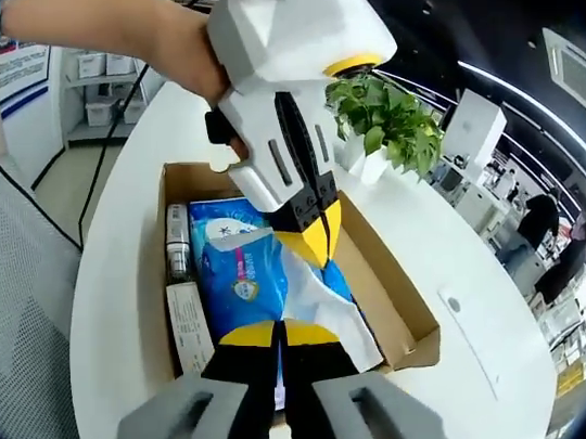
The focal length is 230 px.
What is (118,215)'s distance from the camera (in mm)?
267

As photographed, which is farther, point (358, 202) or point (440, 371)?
point (358, 202)

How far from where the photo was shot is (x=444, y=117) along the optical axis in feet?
14.015

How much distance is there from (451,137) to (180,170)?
5.644m

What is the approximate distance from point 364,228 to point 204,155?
0.372 meters

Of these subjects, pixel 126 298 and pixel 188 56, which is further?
pixel 126 298

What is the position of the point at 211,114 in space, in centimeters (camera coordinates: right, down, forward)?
(-4.3, -5.6, 10.7)

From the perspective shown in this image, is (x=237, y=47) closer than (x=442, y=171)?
Yes

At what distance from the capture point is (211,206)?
30.2cm

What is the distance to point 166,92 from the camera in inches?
34.58

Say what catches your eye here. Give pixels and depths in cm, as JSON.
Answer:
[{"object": "blue soft pack", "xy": [241, 273], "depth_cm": 14.3}]

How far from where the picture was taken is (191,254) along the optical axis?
245mm

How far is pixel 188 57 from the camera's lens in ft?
0.289

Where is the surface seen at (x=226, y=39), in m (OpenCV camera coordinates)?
(-0.028, -0.079, 0.074)

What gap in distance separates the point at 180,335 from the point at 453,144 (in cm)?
565.8

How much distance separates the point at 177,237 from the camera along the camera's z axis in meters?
0.243

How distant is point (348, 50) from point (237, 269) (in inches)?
5.41

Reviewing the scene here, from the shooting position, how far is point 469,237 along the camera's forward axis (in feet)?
2.201
